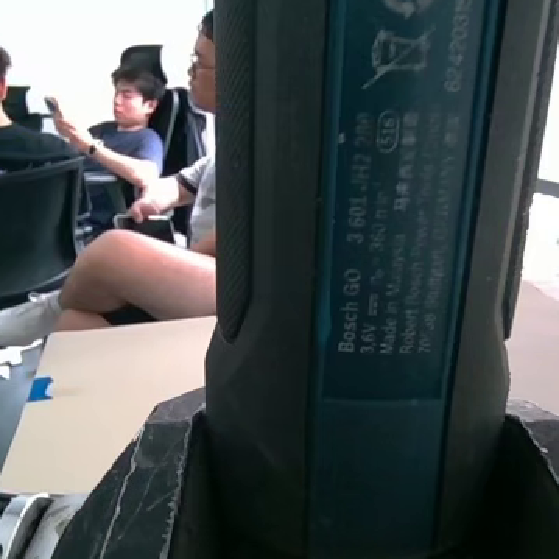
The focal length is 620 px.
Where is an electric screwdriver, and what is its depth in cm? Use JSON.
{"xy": [380, 122], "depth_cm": 5.6}
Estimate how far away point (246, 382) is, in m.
0.067
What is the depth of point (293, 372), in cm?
6.3
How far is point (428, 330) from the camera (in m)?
0.061
